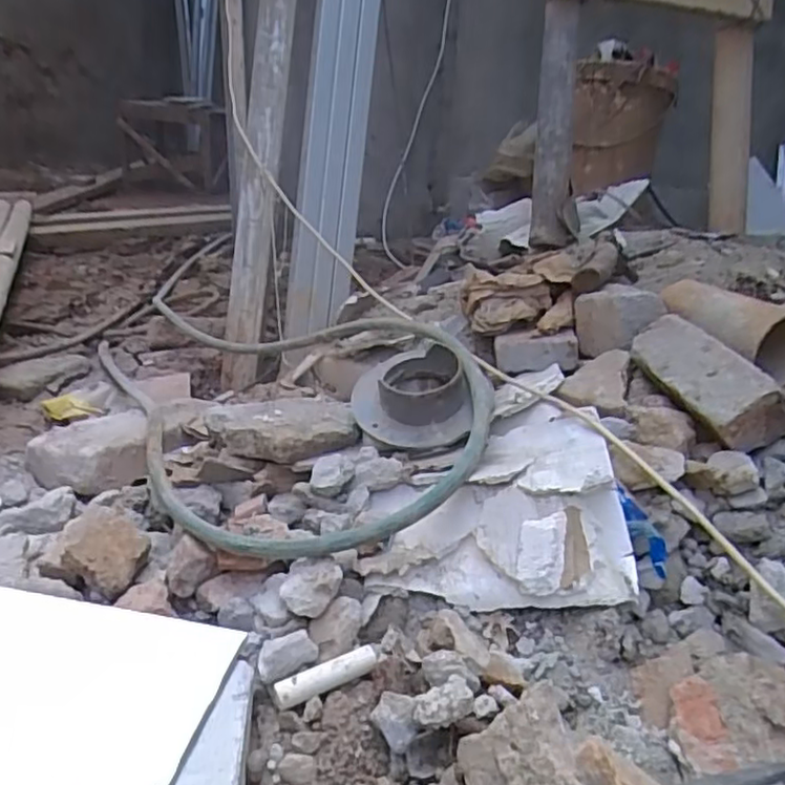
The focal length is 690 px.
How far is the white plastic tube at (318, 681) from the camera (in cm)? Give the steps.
Edges: (273, 700), (377, 654)
Physical size ≈ 10.0 cm
Apparent size = √((377 - 273)² + (700 - 654)²) = 114 px
Depth = focal length · physical size / apparent size = 690 · 10.0 / 114 = 60.5 cm
